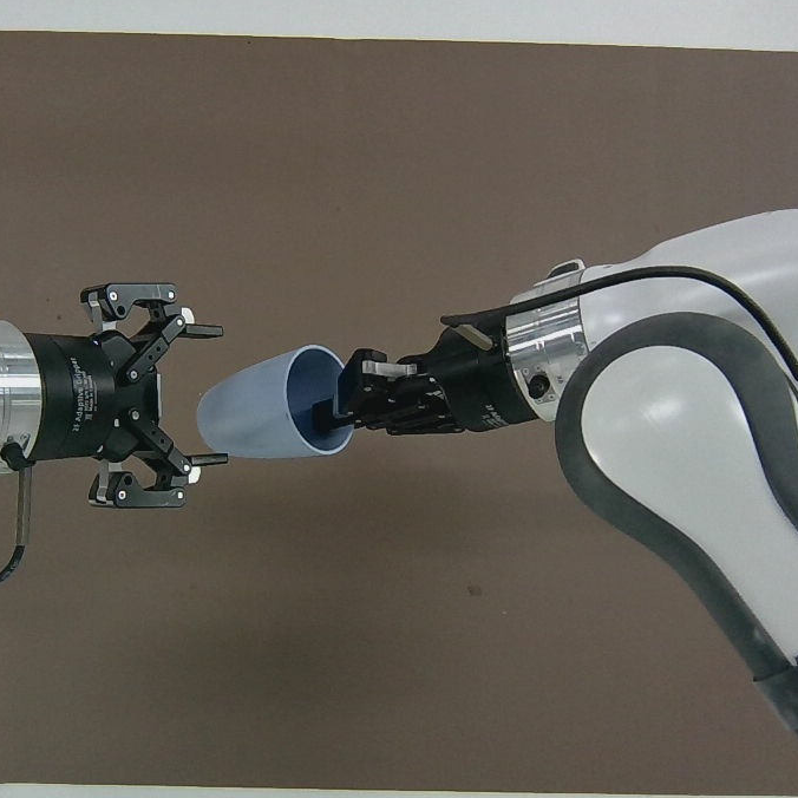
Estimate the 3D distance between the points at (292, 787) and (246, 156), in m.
0.667
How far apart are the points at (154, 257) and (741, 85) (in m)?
0.673
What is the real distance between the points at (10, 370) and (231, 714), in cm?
52.6
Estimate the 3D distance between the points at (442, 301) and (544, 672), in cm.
40.2
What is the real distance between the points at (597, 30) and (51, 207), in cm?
63.2
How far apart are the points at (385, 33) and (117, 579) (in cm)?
65.7
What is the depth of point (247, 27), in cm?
88.7
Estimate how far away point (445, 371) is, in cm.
51.3
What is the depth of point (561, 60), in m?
0.884
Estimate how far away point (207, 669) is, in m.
0.827
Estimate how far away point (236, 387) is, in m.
0.587
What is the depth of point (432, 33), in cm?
88.7
